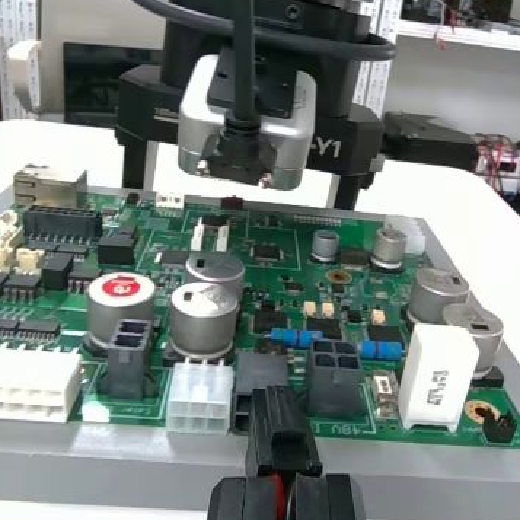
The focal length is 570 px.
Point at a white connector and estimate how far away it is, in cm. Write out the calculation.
Location: (16, 383)
Edges: (15, 419), (20, 348)
Apparent span = √((20 − 15)² + (419 − 348)²) = 71 px
Real span ≈ 1.6 cm
Depth = focal length × real span ÷ apparent span = 570 × 1.6 ÷ 71 = 12.8 cm
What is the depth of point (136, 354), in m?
0.131
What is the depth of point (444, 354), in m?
0.124
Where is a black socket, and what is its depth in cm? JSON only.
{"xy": [261, 372], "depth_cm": 13.2}
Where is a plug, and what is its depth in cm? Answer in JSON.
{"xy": [280, 444], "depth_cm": 10.8}
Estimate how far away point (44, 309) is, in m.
0.165
